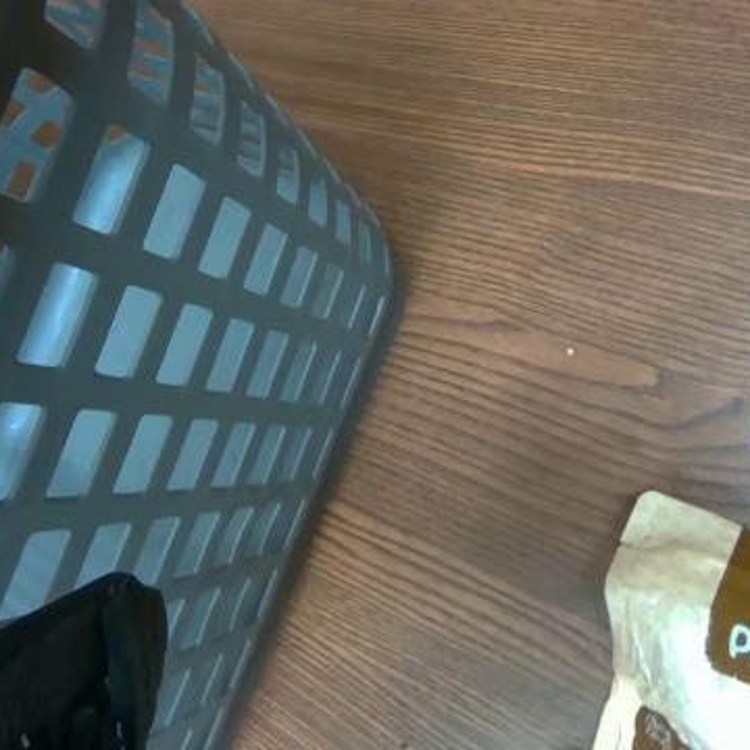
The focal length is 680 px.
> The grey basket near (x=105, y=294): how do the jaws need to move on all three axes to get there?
0.097 metres to the left; 0.014 metres up; 0.096 metres forward
